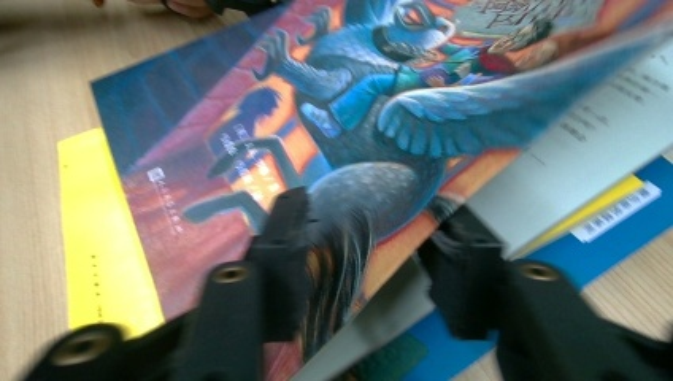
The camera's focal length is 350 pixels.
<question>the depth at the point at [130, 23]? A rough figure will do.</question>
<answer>29 cm</answer>
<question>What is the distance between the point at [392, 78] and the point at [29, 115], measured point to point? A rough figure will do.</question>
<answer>26 cm</answer>
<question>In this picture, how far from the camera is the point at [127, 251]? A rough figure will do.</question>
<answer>14 cm</answer>
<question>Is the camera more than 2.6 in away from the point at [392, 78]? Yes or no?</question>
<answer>Yes</answer>
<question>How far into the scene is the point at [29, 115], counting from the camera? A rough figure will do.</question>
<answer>24 cm</answer>
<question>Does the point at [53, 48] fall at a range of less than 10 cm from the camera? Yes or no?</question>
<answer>No</answer>
